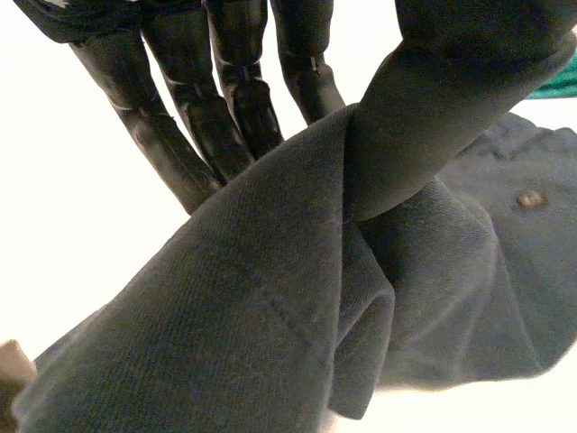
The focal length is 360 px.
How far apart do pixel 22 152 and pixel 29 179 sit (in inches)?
1.53

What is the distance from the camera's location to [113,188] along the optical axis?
0.556 m

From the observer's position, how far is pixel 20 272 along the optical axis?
45.1cm

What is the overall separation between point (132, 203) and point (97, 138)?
0.112 metres

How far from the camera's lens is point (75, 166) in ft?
1.706

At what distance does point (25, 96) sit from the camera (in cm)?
46.9

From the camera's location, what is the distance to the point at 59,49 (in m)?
0.476

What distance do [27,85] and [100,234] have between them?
8.63 inches

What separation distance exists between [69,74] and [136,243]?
0.254 meters

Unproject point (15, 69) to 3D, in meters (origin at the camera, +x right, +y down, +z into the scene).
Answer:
(-0.356, -0.196, 0.457)

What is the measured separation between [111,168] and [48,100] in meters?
0.120

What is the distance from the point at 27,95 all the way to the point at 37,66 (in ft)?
0.133

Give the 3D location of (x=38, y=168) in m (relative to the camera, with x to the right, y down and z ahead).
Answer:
(-0.355, -0.073, 0.496)

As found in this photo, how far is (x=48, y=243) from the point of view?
513 millimetres

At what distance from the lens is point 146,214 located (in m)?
0.544

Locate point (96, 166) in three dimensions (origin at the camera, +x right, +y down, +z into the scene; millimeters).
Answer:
(-293, -81, 536)

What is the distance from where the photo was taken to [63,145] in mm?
506

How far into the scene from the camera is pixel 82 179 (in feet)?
1.737
